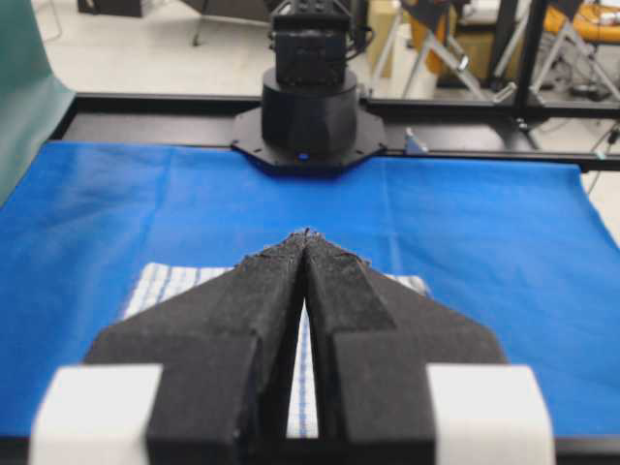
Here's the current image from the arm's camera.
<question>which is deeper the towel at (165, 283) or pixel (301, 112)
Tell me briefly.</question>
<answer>Looking at the towel at (165, 283) and pixel (301, 112), the one further back is pixel (301, 112).</answer>
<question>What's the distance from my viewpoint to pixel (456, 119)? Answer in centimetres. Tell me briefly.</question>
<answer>Measured from the camera, pixel (456, 119) is 92.1 centimetres away.</answer>
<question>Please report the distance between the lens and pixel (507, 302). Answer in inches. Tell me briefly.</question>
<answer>Along the camera's viewing axis, pixel (507, 302) is 21.7 inches out.</answer>
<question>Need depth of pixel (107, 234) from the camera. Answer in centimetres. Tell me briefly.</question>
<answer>Pixel (107, 234) appears at a camera distance of 63.7 centimetres.</answer>
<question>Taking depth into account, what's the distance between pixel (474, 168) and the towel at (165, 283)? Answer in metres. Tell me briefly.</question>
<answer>Going straight from pixel (474, 168) to the towel at (165, 283) covers 0.420 metres.</answer>
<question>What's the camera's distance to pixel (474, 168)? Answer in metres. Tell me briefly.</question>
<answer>Pixel (474, 168) sits 0.775 metres from the camera.</answer>
